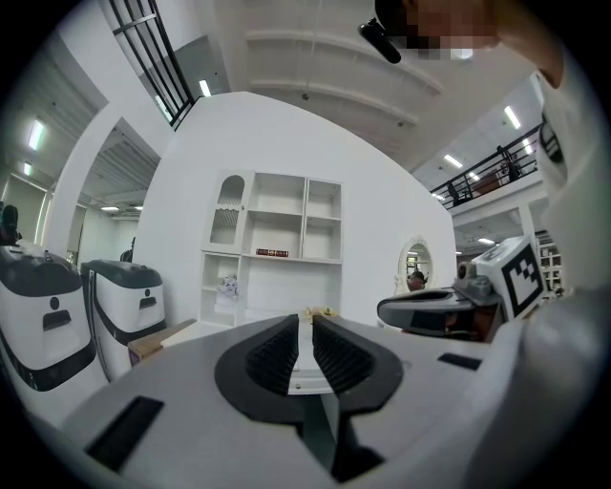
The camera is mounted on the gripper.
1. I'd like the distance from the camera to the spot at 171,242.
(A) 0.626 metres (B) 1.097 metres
B
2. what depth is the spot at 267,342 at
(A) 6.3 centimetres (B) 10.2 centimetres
A
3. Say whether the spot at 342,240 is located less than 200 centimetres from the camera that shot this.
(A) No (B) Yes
B
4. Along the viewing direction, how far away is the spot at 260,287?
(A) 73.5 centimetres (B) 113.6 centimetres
B
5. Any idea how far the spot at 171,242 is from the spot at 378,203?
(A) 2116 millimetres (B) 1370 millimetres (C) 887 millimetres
A
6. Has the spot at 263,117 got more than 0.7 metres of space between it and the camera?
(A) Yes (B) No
A
